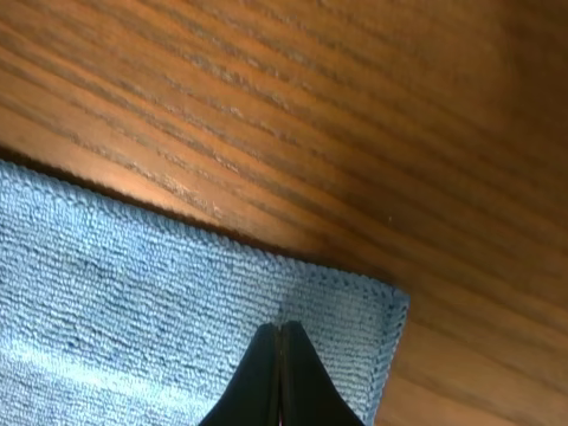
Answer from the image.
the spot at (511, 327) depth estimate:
11 centimetres
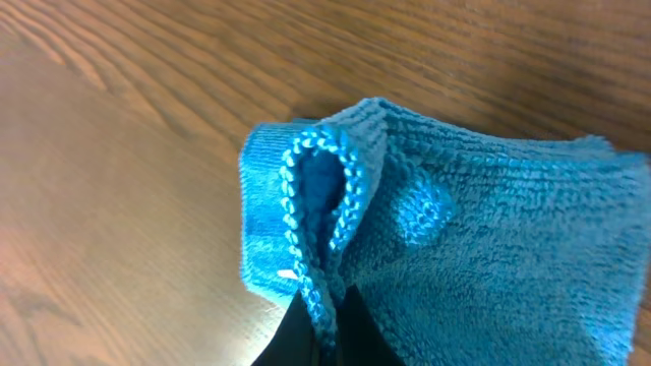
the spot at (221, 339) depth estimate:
21 centimetres
